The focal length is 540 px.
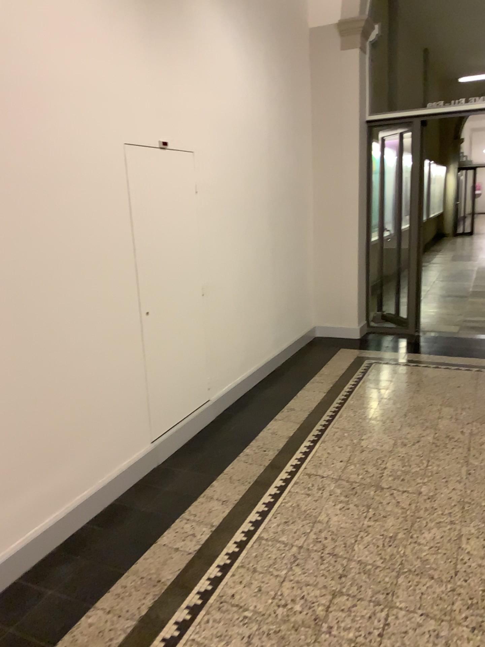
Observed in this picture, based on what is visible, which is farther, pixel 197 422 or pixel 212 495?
pixel 197 422

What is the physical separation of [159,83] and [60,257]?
4.03 ft

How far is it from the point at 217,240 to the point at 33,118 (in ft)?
5.54

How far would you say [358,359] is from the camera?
4809 mm

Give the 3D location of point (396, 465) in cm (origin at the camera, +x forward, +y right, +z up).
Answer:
(290, 84, -80)

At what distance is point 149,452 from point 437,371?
2.55m

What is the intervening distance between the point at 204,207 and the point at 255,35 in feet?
5.10

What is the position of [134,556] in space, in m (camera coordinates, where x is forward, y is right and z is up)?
(2.23, -0.45, -1.00)

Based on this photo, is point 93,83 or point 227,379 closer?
point 93,83

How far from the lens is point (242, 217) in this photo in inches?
158

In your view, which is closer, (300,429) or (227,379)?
(300,429)

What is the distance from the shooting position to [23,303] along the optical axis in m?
2.14

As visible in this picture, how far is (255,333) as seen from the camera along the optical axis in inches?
170

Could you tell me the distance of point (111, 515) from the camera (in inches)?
100

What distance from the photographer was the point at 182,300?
3273 millimetres

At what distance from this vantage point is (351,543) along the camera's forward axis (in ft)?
7.45

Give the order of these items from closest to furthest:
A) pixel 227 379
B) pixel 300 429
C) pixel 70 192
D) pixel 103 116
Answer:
pixel 70 192 < pixel 103 116 < pixel 300 429 < pixel 227 379

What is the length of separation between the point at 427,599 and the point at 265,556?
0.64m

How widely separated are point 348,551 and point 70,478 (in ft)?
4.16

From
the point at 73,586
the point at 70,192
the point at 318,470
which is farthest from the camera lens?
the point at 318,470

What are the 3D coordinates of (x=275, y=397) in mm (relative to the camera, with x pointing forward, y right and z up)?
(3971, 251, -596)

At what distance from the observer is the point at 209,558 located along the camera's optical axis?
220 cm

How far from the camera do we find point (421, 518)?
2.41 m
